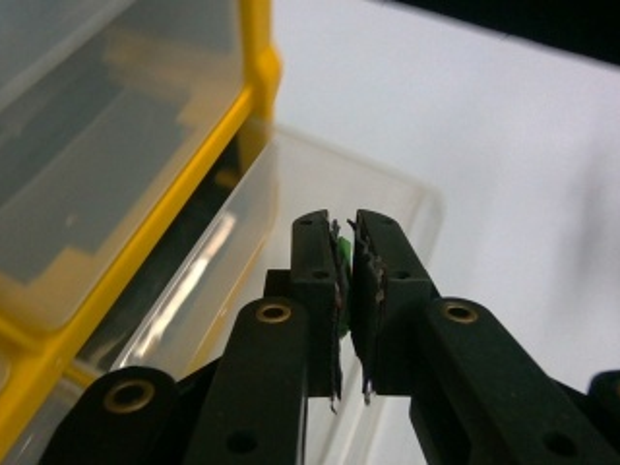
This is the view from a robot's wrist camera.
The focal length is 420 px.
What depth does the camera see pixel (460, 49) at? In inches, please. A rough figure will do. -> 16 in
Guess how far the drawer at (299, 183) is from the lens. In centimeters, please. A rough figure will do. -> 22 cm
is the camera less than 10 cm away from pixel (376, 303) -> yep
